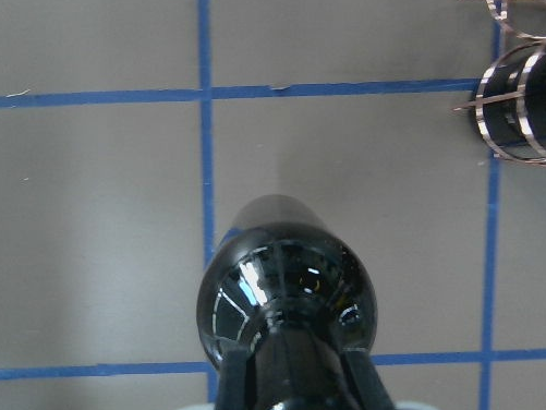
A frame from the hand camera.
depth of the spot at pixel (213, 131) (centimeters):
42.9
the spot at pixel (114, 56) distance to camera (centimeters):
41.7
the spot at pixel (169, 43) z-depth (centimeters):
41.7
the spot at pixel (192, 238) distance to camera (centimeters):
44.2
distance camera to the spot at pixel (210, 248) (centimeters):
44.4
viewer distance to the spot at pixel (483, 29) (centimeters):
42.3
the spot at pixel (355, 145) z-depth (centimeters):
43.5
